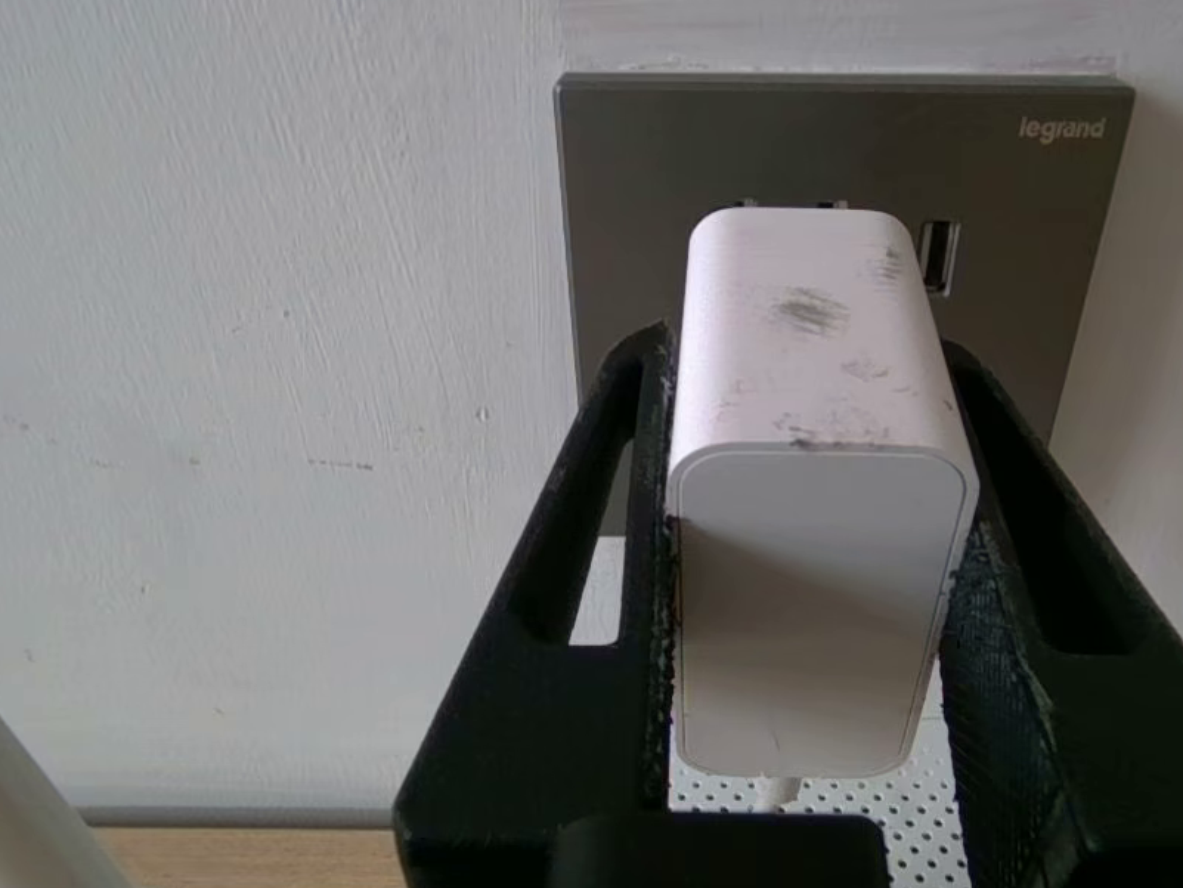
real length of the white adapter: 68 mm
width (the white adapter): 29 mm
camera-to-dark grey wall socket distance: 144 mm
distance between the dark grey wall socket and the white adapter: 73 mm
